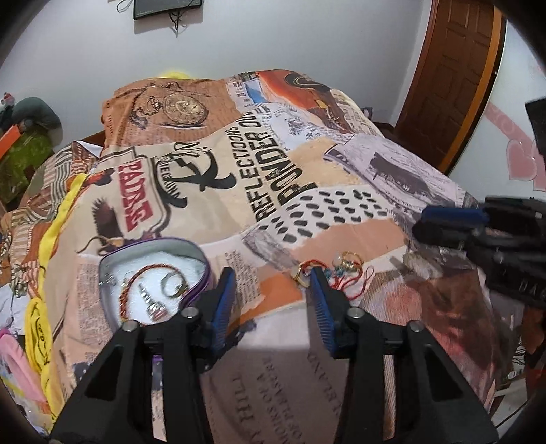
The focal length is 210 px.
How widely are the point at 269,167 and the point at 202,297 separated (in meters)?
0.212

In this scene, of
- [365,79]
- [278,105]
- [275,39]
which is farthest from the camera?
[365,79]

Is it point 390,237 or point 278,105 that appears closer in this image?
point 390,237

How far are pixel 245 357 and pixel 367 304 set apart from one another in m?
0.091

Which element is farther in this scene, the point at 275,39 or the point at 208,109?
the point at 275,39

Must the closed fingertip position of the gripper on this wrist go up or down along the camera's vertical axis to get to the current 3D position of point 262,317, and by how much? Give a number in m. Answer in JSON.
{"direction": "down", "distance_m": 0.027}

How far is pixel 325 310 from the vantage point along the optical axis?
0.268 feet

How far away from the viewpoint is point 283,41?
1.017 meters

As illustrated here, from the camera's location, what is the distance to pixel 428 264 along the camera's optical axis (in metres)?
0.153

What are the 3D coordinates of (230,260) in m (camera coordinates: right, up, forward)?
(-0.040, -0.037, 0.189)

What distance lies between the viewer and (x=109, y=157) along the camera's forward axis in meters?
0.328

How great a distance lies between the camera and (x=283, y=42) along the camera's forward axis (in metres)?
1.024

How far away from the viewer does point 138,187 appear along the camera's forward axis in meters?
0.227

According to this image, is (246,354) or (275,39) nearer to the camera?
(246,354)

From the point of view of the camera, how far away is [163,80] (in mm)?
474

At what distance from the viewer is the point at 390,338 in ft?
0.201

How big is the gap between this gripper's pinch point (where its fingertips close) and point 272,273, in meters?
0.016

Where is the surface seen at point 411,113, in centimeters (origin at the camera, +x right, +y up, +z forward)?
(135.5, 105.2, 154.0)

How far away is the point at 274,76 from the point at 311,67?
2.904 ft

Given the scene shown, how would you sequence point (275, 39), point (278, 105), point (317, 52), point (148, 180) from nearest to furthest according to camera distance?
point (148, 180)
point (278, 105)
point (275, 39)
point (317, 52)

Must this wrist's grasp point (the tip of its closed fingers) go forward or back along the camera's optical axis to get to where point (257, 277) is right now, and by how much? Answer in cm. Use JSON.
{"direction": "forward", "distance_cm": 2.0}

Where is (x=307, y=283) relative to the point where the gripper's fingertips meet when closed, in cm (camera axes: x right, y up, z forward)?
(2.4, -0.9, 1.0)

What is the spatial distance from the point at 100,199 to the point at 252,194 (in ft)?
0.654

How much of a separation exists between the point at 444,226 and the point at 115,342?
0.587ft

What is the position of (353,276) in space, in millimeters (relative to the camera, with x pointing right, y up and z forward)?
(60, -42, 146)

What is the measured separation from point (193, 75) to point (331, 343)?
57.80 inches

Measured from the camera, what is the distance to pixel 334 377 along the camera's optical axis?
0.095 m
